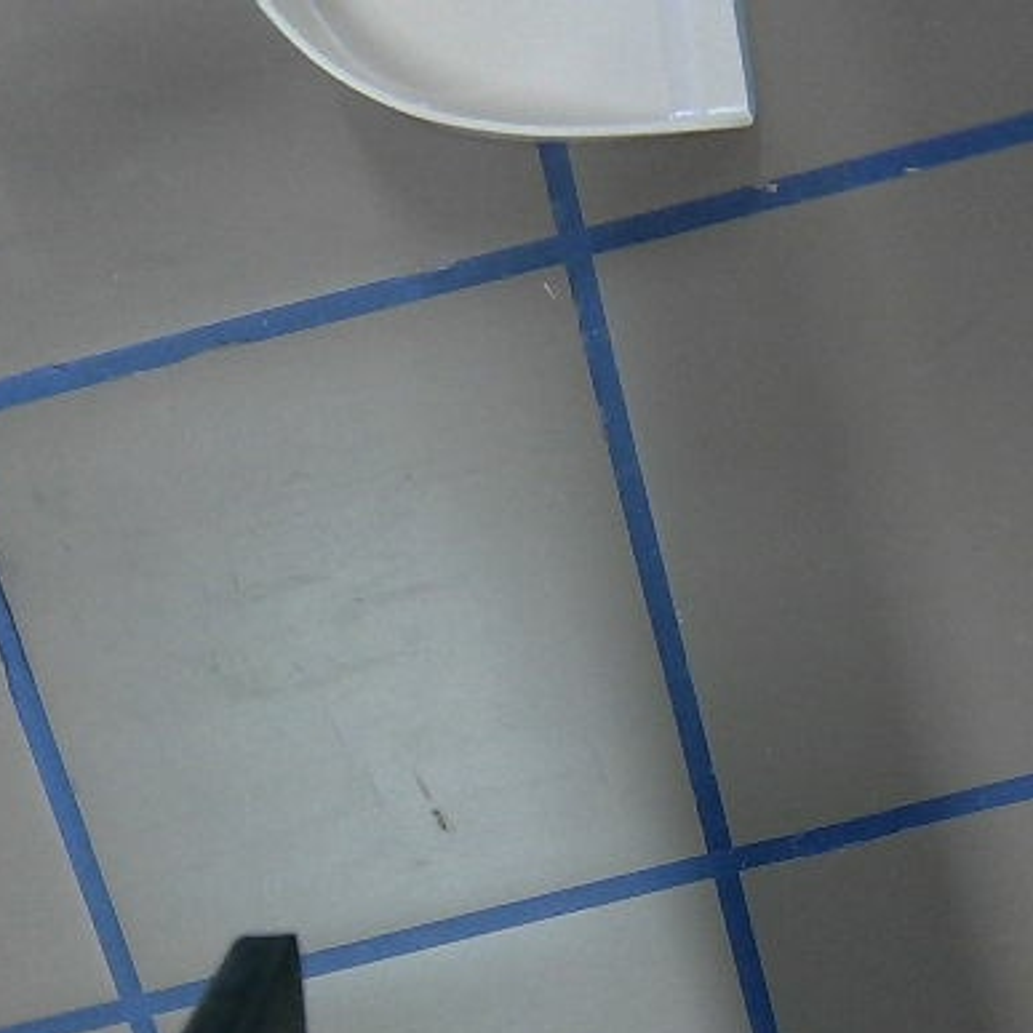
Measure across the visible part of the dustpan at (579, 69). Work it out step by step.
Actual size: about 14.2 cm
Opposite edges: (326, 69), (746, 69)
Size in the image = 746 - 326 = 420 px
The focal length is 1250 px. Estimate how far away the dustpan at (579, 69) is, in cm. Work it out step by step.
Depth = focal length * actual size / size in the image = 1250 * 14.2 / 420 = 42.3 cm
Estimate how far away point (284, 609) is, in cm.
46.3
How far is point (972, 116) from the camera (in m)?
0.43
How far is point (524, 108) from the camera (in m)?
0.42
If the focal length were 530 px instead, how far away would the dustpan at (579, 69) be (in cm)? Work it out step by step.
Depth = focal length * actual size / size in the image = 530 * 14.2 / 420 = 17.9 cm
